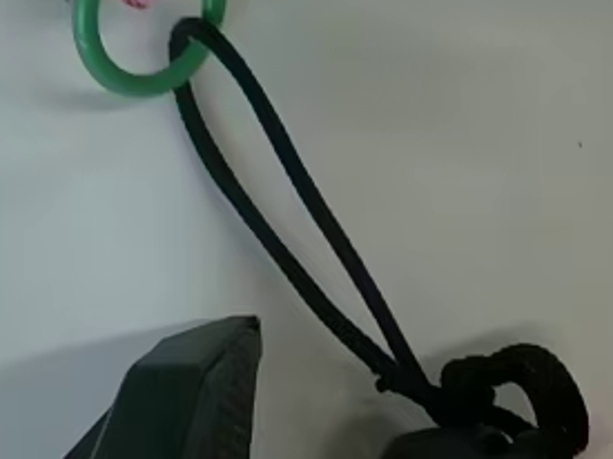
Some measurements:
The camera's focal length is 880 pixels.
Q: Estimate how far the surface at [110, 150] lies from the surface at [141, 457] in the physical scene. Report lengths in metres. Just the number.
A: 0.057
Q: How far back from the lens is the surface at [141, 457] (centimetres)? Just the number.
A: 7.0
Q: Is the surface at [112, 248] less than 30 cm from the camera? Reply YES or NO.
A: YES
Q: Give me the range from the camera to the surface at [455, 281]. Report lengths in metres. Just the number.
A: 0.119
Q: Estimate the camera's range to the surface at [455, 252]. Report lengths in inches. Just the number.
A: 4.7
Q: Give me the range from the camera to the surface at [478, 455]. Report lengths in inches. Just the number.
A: 3.7
